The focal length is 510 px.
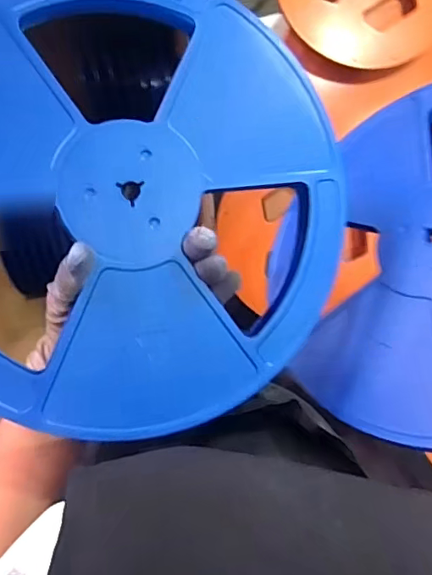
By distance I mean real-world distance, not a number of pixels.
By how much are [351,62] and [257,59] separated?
17.52 inches

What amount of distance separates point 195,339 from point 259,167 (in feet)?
0.442

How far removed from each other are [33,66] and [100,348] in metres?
0.193

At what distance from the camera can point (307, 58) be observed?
74.4 centimetres

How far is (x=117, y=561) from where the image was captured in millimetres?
217

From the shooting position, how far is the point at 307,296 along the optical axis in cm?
37.9

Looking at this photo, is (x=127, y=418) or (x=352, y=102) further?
(x=352, y=102)

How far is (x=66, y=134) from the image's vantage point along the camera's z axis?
33.2 cm

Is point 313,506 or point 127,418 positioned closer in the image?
point 313,506

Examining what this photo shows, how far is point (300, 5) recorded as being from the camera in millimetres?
711

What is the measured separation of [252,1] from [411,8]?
46.0 cm

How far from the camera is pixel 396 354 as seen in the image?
404 mm

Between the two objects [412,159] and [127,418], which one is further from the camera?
[412,159]

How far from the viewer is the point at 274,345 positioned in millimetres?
374

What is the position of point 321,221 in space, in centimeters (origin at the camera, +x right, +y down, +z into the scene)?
(7.9, -5.0, 38.7)

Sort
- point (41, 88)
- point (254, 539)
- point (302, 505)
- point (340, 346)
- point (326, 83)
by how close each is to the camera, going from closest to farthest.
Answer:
point (254, 539), point (302, 505), point (41, 88), point (340, 346), point (326, 83)

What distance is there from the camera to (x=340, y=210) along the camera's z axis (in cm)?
39.3

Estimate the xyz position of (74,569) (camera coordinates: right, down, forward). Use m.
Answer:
(-0.055, 0.109, 0.207)

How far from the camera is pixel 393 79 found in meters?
0.759

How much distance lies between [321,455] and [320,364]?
2.82 inches

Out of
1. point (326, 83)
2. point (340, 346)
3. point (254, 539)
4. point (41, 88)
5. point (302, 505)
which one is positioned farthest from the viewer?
point (326, 83)

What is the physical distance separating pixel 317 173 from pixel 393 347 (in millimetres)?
146

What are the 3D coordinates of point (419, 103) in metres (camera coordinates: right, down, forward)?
(0.191, -0.174, 0.480)
